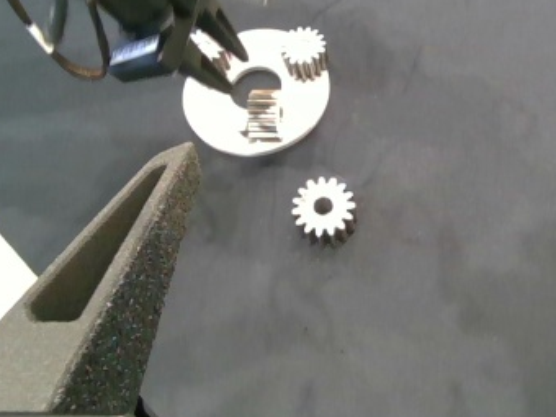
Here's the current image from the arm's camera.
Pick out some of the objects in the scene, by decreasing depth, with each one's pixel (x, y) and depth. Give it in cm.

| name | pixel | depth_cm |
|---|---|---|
| white round plate | [213, 115] | 48.6 |
| metal gear | [264, 108] | 48.3 |
| metal gear | [304, 51] | 47.2 |
| metal gear | [203, 41] | 47.0 |
| metal gear | [324, 210] | 44.5 |

